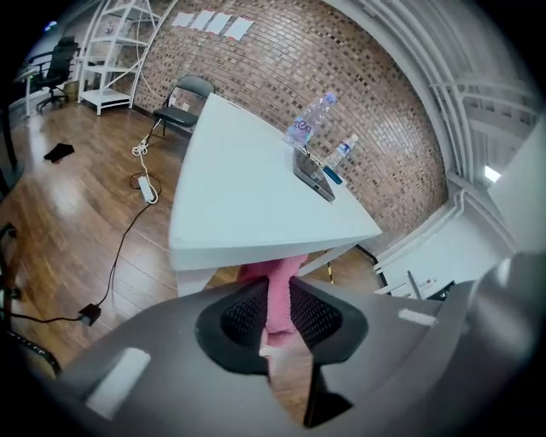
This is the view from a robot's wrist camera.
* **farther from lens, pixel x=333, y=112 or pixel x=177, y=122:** Pixel x=333, y=112
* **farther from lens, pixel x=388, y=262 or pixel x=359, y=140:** Pixel x=388, y=262
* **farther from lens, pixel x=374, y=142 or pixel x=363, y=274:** Pixel x=363, y=274
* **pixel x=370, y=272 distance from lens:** 2.10 metres
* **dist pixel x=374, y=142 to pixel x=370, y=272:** 2.34 metres
